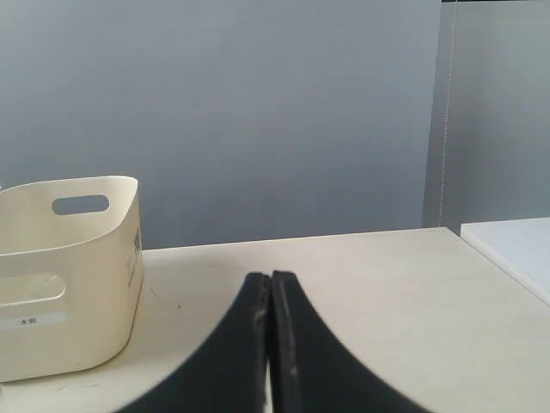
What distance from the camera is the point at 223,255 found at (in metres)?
0.660

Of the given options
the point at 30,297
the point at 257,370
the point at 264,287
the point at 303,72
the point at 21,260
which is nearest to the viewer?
the point at 257,370

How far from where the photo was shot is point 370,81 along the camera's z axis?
88.6 cm

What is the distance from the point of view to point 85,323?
1.376 feet

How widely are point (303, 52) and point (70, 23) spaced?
449mm

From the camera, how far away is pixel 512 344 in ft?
1.466

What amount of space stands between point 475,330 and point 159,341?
1.150 feet

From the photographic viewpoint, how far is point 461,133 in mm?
931

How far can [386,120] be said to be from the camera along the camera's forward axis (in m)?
0.917

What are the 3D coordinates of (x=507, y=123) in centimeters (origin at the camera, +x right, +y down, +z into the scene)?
(50.0, -14.0, 91.6)

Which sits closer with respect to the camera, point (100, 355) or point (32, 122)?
point (100, 355)

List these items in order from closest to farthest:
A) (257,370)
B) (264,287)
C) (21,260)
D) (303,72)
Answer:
1. (257,370)
2. (264,287)
3. (21,260)
4. (303,72)

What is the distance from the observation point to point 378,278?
57.9cm

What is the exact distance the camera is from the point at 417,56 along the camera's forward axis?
2.880 feet

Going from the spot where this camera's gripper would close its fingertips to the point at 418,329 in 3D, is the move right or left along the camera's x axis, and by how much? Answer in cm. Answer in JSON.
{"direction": "right", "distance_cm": 16.2}

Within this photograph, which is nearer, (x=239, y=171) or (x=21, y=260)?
(x=21, y=260)

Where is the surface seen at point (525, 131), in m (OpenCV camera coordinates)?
(0.542, -0.124, 0.921)

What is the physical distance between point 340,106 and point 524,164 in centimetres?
43.5

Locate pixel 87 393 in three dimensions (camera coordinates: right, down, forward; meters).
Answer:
(-0.179, 0.197, 0.411)

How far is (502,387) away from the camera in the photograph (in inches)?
15.50

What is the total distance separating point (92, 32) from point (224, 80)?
0.866 feet

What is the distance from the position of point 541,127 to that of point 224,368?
3.420ft

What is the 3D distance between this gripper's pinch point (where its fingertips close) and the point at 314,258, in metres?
0.526

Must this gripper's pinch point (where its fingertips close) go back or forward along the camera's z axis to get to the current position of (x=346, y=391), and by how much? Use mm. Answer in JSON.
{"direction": "back", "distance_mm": 55}

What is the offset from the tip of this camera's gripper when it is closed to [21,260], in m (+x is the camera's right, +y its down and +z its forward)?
(-0.225, 0.032, 0.261)

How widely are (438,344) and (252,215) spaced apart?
573 millimetres
